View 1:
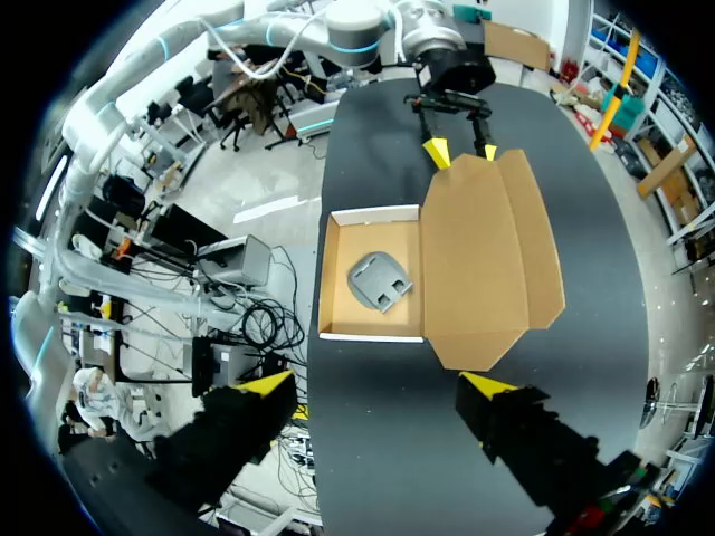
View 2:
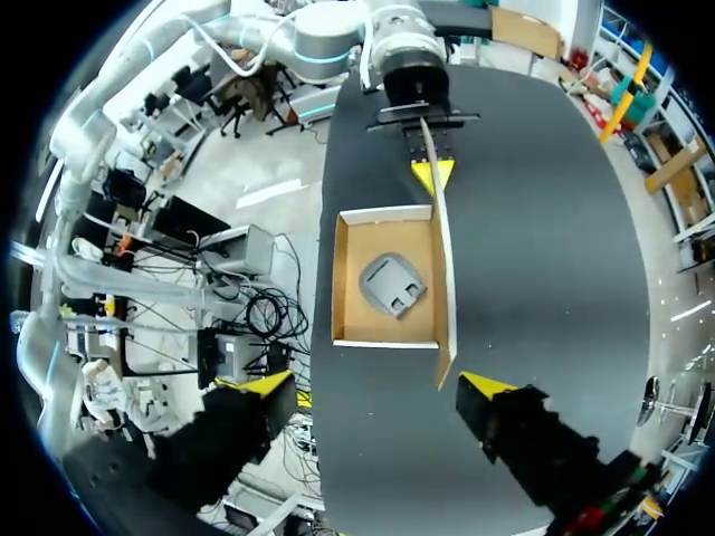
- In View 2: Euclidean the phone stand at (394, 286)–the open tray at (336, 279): 8.4 cm
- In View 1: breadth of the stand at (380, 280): 8.3 cm
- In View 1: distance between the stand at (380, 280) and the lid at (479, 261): 15.1 cm
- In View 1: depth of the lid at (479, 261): 23.4 cm
